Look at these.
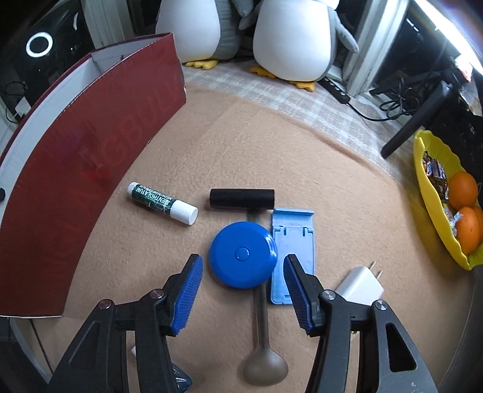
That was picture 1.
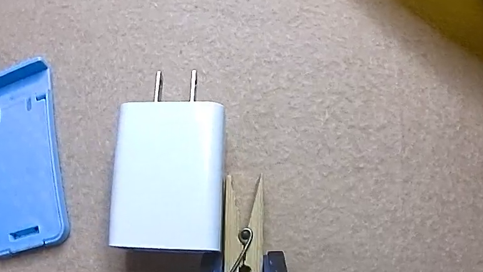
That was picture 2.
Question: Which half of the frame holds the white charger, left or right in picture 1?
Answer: right

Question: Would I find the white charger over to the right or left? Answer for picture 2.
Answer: left

